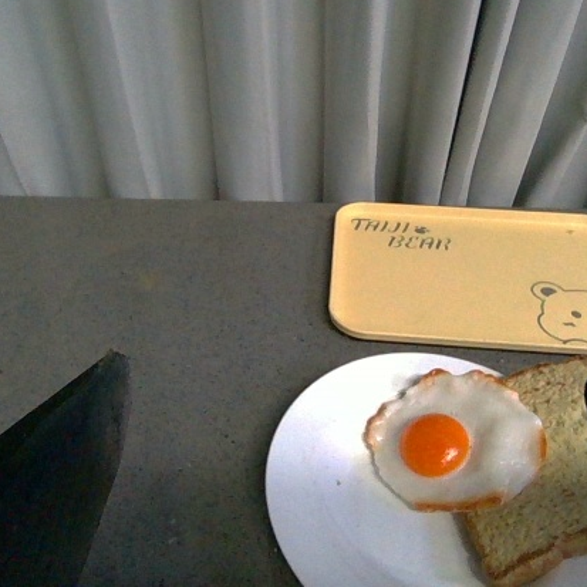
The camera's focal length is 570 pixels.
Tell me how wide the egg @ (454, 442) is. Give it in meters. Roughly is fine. approx. 0.09 meters
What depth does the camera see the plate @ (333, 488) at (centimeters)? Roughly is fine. approx. 35 centimeters
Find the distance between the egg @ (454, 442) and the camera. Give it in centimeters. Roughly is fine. approx. 33 centimeters
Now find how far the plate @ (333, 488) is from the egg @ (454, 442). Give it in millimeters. approx. 81 millimeters
